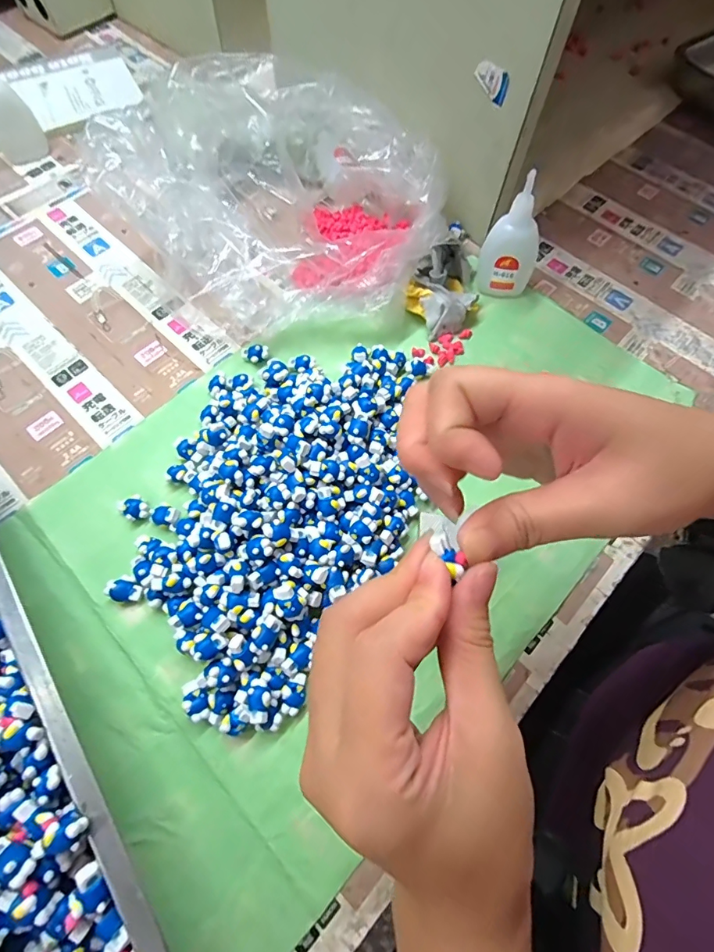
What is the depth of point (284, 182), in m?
0.321
